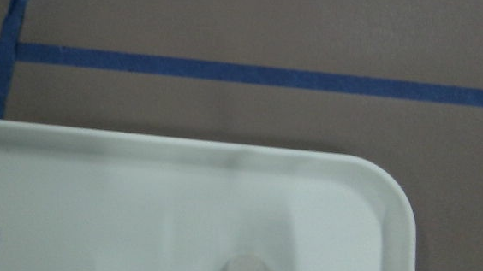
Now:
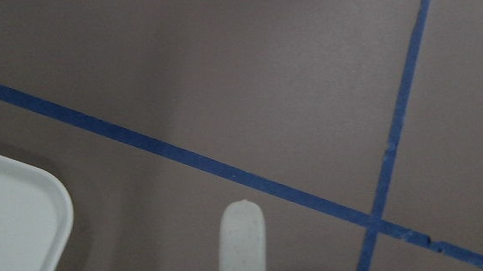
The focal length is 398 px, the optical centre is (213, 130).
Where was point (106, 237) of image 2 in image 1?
[436, 227]
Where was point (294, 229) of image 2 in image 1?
out of view
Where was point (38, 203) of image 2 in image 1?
[340, 203]
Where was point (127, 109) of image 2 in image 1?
[403, 55]
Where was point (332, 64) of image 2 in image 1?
out of view
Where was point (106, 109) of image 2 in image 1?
[379, 62]
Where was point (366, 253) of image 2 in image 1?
out of view
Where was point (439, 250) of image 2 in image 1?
out of view
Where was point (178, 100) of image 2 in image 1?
[461, 27]
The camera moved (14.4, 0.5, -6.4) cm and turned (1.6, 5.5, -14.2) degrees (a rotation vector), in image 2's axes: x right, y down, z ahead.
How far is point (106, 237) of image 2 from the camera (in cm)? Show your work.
In image 1: (436, 227)
Lens distortion: small
Without the rotation = (436, 227) rotated by (-1.6, -5.5, 14.2) degrees = (360, 280)
Parallax in x = 360 - 106 = 254 px
Pixels from centre = 360 - 213 = 147 px
Depth = (focal length · move right - pixels from centre · move ahead) / parallax = (398 · 14.4 - 147 · (-6.4)) / 254 = (5731.2 - (-940.8)) / 254 = 6672 / 254 = 26.3 cm
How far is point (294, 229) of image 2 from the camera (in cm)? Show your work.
In image 1: out of view, so can't triangulate
Estimated depth ≈ 28.7 cm
